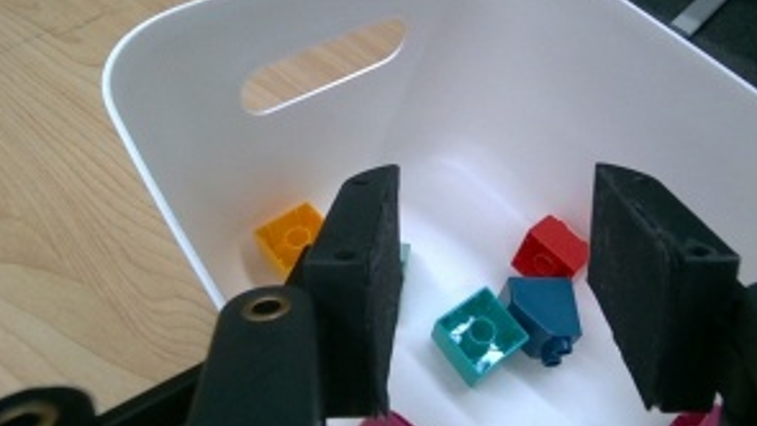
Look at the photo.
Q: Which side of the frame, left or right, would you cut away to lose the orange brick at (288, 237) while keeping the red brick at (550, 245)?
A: left
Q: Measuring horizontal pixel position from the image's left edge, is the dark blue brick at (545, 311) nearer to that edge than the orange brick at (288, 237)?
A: no
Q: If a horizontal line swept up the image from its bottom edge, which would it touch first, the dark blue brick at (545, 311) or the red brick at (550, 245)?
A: the dark blue brick
